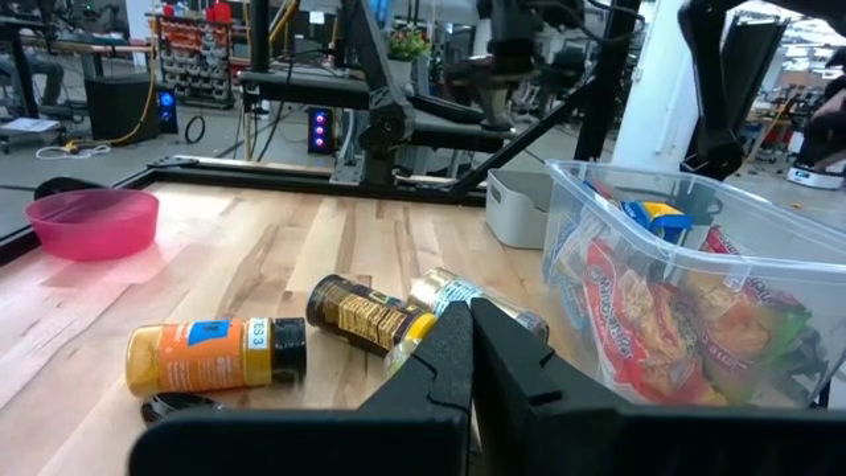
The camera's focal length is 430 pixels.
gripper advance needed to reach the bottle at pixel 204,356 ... 0.14 m
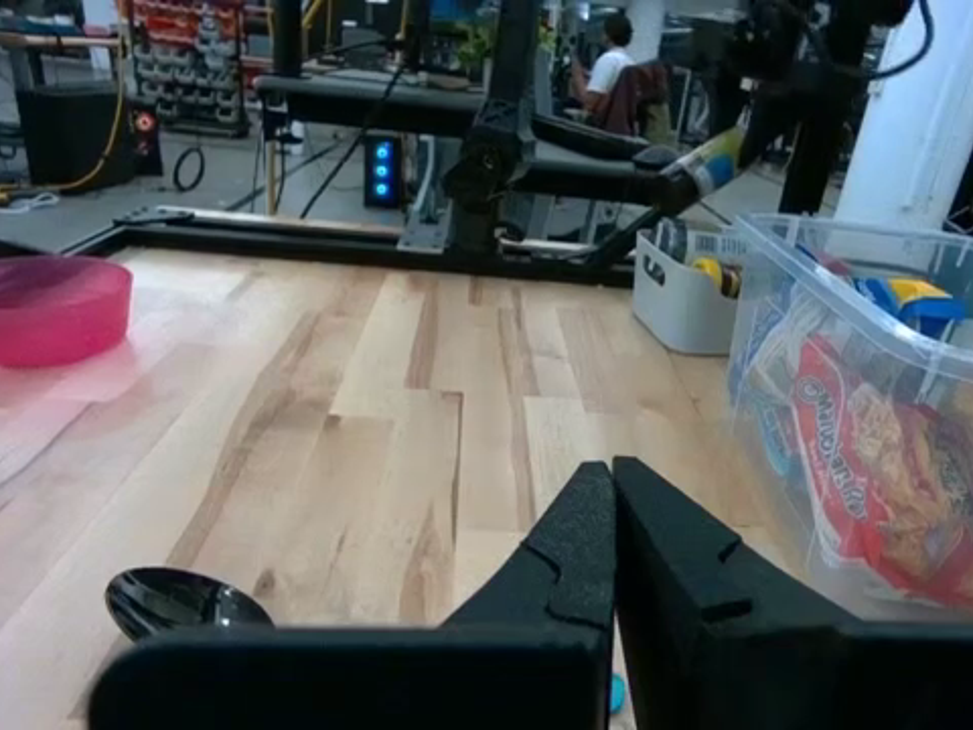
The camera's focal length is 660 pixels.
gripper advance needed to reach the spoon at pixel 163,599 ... 0.10 m
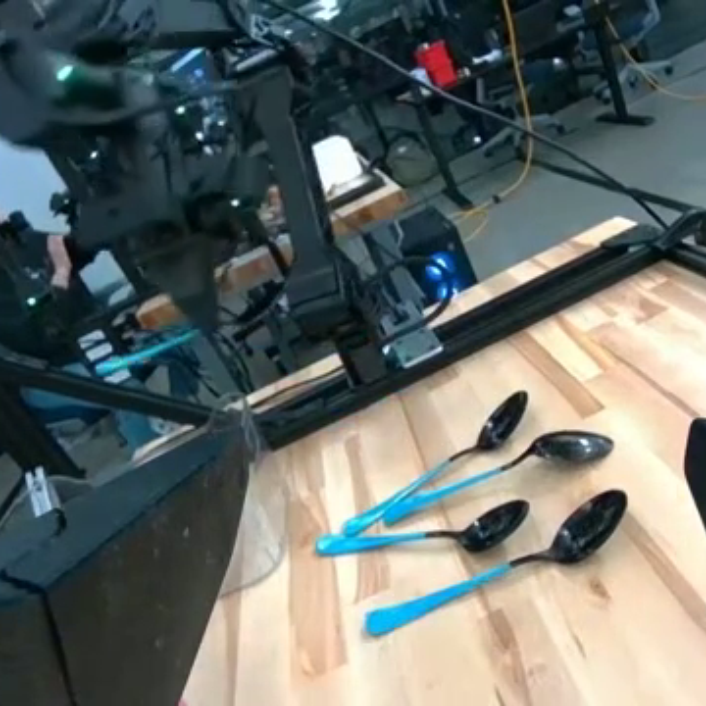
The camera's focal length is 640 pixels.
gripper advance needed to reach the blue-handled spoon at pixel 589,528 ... 0.27 m
